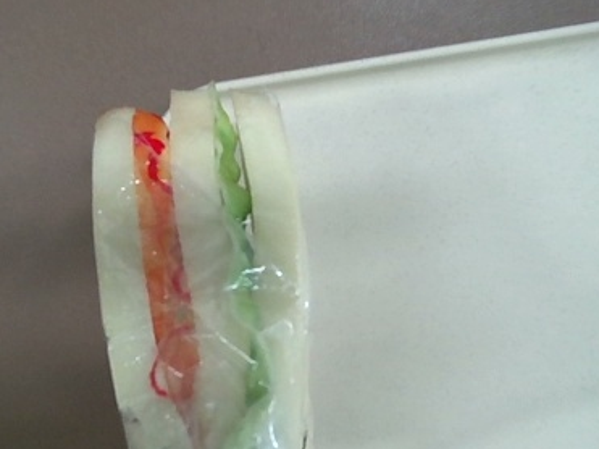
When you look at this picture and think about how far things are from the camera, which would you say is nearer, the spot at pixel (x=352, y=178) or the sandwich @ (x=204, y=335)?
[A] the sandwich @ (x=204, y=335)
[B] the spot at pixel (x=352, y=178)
A

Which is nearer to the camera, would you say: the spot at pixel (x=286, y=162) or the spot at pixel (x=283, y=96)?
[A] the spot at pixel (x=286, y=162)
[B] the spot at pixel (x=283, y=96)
A

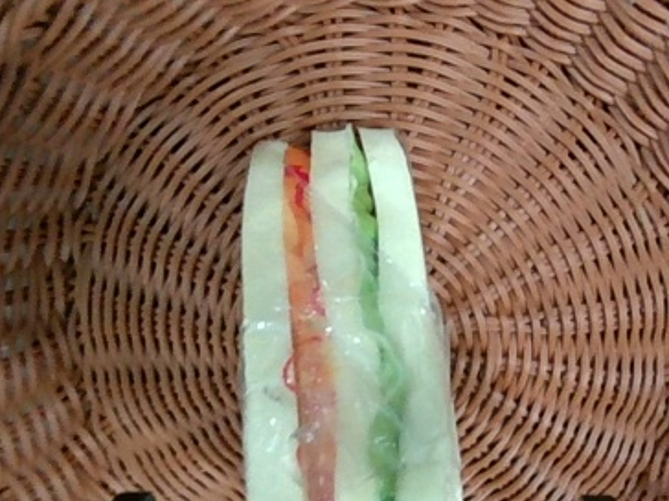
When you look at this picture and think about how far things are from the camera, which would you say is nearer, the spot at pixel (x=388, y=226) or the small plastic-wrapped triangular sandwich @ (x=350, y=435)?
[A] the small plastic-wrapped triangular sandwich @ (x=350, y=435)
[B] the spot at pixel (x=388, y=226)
A

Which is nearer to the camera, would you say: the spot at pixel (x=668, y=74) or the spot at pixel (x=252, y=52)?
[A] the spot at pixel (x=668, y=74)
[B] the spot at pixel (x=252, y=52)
A

